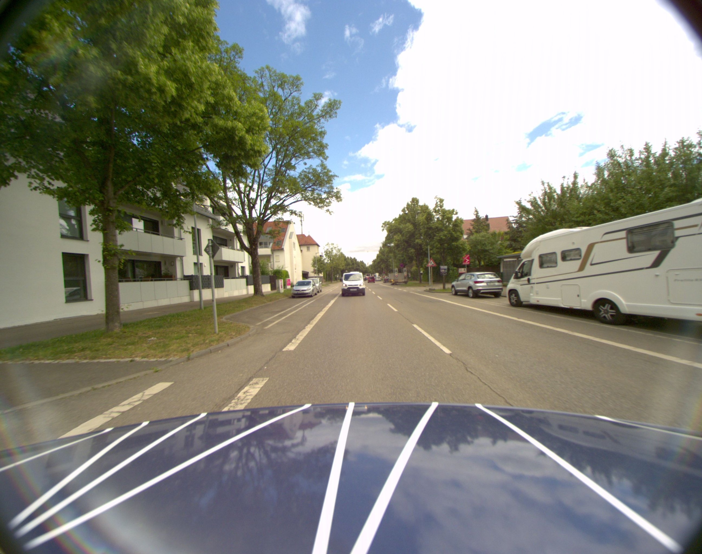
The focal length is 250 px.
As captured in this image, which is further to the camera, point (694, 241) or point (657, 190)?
point (657, 190)

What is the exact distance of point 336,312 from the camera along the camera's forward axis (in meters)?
11.9

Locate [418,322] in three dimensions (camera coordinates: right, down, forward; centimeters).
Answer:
(230, 151, 862)

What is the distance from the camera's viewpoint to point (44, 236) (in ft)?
32.8

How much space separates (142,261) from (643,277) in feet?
73.2

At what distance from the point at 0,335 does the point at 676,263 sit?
1844 cm

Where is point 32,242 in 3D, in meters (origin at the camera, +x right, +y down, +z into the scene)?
(-12.48, -1.44, 9.61)

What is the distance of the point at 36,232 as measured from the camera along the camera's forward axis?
974 centimetres

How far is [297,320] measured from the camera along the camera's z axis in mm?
9807

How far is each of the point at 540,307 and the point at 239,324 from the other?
446 inches

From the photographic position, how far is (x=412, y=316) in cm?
998

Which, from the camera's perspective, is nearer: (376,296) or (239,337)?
(239,337)

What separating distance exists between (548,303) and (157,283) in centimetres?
2180

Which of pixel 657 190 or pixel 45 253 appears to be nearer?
pixel 45 253

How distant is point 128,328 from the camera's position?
828 centimetres

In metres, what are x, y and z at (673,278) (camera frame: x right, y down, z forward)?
(6.83, -0.02, 5.25)

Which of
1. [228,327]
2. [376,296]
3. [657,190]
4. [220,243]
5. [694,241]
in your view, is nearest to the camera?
[694,241]

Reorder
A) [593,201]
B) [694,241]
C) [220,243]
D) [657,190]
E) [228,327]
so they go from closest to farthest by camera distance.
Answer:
[694,241], [228,327], [657,190], [593,201], [220,243]

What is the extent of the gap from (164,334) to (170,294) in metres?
10.3

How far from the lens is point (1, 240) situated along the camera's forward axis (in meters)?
8.76

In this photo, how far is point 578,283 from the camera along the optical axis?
7.47m

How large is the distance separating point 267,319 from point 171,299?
9.71 m

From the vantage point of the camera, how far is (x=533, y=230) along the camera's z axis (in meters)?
17.7
